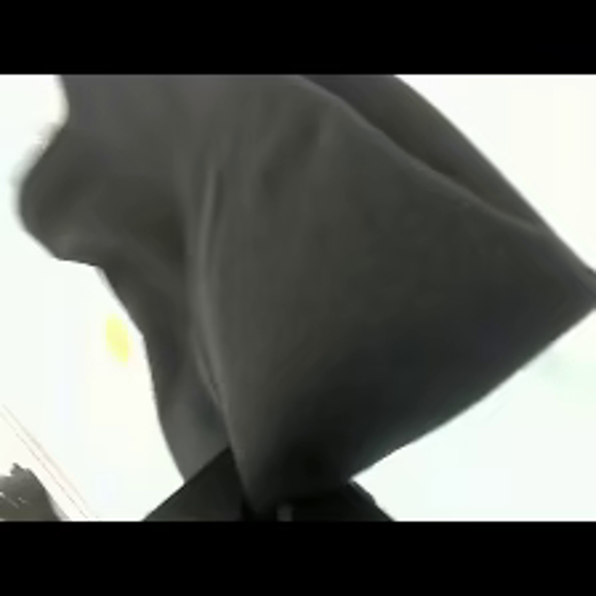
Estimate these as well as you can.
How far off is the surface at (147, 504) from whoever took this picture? about 49.3 centimeters
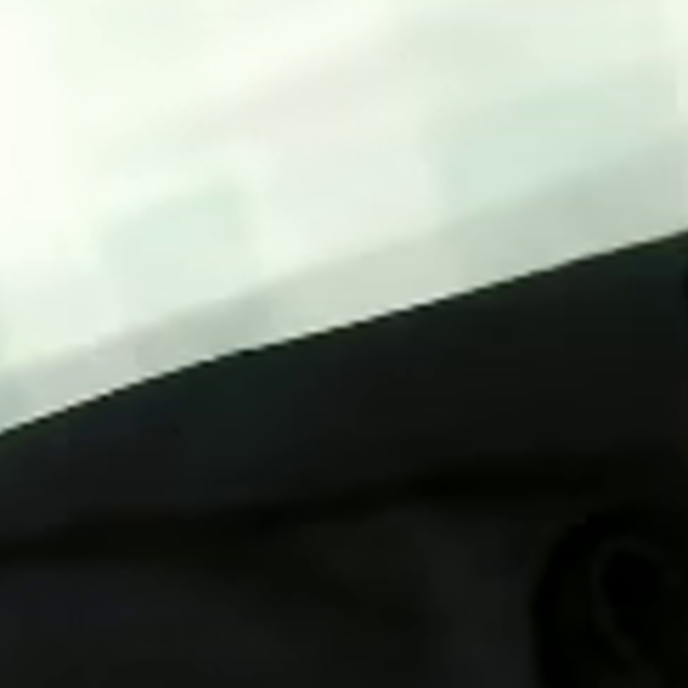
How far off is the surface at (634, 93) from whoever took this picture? about 17.4 centimeters
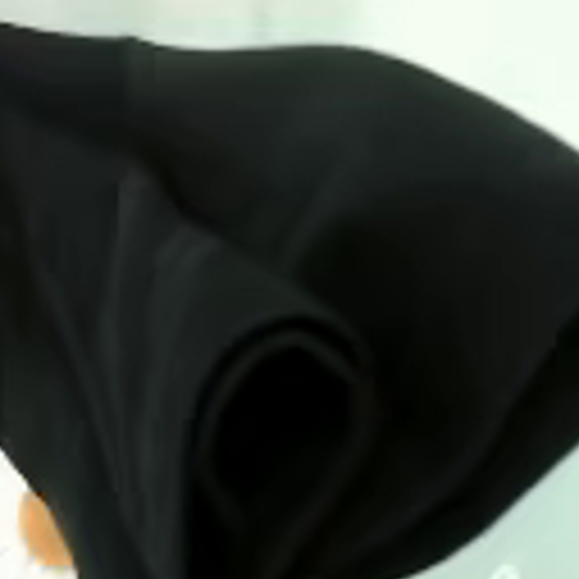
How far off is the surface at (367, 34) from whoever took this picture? about 35.6 centimeters
